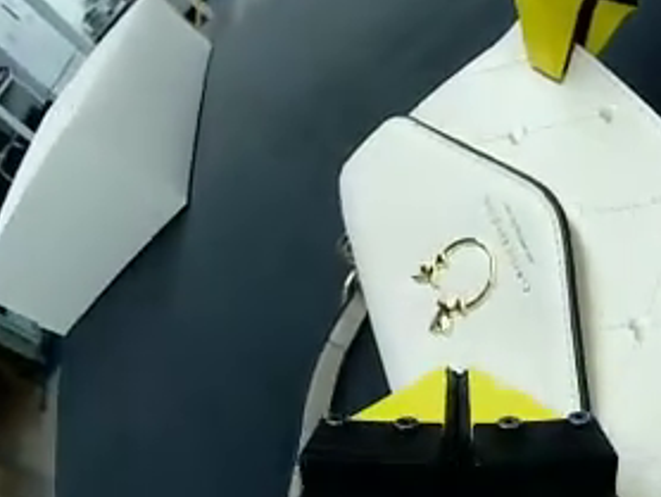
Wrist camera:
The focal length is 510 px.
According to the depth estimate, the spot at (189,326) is 391 mm from the camera.
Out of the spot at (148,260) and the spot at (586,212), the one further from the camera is the spot at (148,260).
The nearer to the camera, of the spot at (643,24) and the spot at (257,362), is the spot at (643,24).
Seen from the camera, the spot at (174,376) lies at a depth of 376 mm.
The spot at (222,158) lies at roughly 497 mm from the camera.
